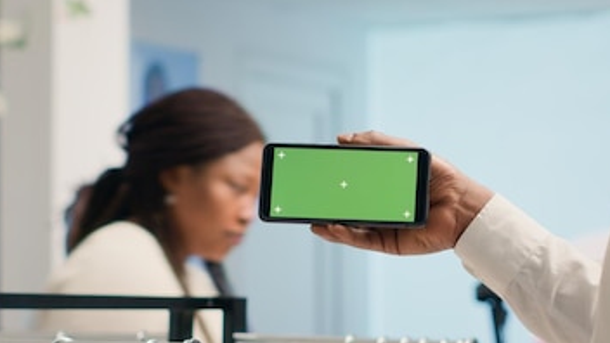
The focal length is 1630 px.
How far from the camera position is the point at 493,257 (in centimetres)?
174

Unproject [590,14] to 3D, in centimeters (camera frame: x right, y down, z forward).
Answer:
(159, -87, 900)

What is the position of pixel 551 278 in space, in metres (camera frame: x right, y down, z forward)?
(0.26, 0.11, 1.73)

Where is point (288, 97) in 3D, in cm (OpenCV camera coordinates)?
(-9, -38, 846)

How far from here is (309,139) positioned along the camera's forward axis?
8.80 metres

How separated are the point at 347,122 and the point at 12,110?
11.3 ft

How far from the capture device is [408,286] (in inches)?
373

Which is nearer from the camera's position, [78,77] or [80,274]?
[80,274]

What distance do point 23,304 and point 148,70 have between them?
5484 millimetres

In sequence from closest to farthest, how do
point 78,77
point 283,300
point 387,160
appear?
point 387,160
point 78,77
point 283,300

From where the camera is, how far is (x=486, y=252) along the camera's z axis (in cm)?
174

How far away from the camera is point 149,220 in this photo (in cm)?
309

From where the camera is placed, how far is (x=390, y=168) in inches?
63.9

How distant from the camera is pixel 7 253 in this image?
19.8 feet

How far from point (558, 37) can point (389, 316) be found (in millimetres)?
1911

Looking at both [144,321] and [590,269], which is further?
[144,321]

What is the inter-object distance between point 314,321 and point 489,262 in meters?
7.16

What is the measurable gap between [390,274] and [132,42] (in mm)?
3083

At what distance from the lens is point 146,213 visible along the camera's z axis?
3.09 m

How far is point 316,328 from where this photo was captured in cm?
897

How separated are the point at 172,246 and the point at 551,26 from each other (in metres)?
6.50

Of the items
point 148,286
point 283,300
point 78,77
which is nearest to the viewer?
point 148,286

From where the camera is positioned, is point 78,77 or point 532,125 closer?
point 78,77
